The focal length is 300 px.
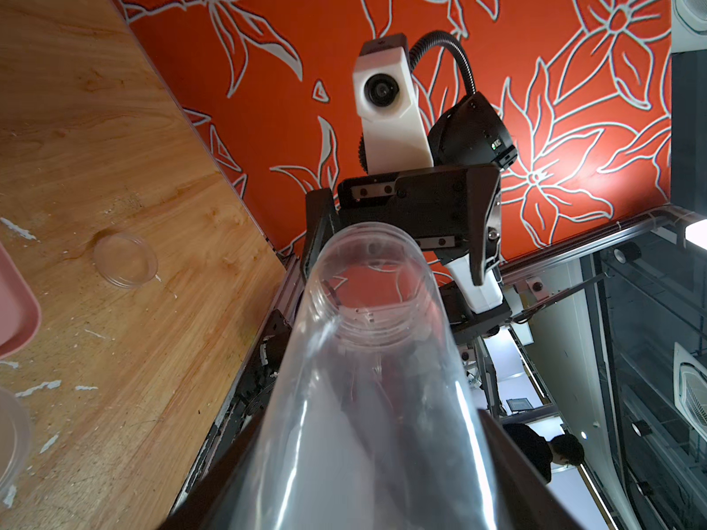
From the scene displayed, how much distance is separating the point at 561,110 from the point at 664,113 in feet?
0.736

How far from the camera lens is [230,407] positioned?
1.496ft

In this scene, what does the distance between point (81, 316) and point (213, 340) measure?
17.0 cm

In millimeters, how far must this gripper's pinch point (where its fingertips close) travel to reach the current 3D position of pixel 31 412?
332

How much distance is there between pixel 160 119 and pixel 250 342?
403 mm

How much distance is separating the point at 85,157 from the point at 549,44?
81.3cm

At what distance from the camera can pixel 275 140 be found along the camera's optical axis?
0.701m

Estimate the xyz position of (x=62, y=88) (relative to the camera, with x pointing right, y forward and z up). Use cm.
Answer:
(-37.2, 39.0, 21.2)

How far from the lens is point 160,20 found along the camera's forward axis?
603mm

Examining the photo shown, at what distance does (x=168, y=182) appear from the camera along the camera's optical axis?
0.499m

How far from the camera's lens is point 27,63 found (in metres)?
0.362

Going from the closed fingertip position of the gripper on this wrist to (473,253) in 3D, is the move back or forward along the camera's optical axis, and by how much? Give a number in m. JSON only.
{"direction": "forward", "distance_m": 0.104}

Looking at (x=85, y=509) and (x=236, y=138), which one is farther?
(x=236, y=138)

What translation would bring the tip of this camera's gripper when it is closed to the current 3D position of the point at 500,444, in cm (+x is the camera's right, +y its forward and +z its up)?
(3.5, -1.9, 0.3)

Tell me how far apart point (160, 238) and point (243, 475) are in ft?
1.510

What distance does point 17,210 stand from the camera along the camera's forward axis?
1.003ft

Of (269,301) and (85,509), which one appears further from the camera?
(269,301)

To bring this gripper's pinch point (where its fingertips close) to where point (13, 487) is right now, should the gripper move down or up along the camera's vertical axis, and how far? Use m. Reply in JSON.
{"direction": "down", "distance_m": 0.112}

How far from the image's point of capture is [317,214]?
0.748ft

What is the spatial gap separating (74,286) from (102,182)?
143mm

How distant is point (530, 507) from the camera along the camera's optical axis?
0.200 ft

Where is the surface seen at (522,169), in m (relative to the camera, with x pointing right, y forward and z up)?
(0.409, 0.693, 0.217)

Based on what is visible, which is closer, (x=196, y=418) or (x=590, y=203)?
(x=196, y=418)

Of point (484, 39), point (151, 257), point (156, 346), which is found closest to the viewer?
point (156, 346)

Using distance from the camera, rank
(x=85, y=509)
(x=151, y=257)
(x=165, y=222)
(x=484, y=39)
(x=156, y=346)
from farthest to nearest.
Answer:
(x=484, y=39), (x=165, y=222), (x=151, y=257), (x=156, y=346), (x=85, y=509)

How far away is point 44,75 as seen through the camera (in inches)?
14.78

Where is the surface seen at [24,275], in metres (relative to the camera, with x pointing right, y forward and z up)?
(-0.309, 0.293, -0.009)
